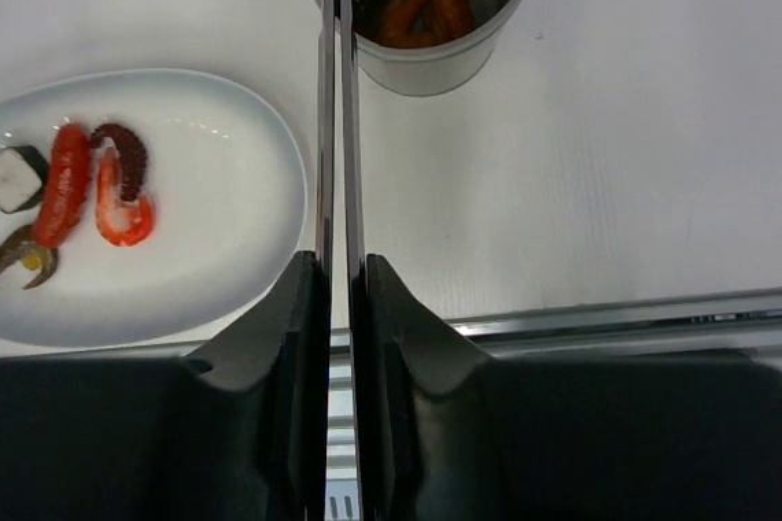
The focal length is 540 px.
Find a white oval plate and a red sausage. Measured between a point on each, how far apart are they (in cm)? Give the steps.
White oval plate: pixel (247, 137), depth ≈ 38.4 cm
Red sausage: pixel (62, 185), depth ≈ 39.0 cm
Offset across the image ≈ 14.1 cm
Depth offset = 39.0 - 38.4 = 0.6 cm
Straight-line distance = √(offset across the image² + depth offset²) = √(14.1² + 0.6²) = 14.1 cm
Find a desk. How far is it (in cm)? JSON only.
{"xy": [618, 165], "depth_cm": 36.1}
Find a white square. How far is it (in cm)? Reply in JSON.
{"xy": [11, 176], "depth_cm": 39.3}
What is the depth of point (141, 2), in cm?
40.2
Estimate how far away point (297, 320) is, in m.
0.10
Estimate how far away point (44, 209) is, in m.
0.39
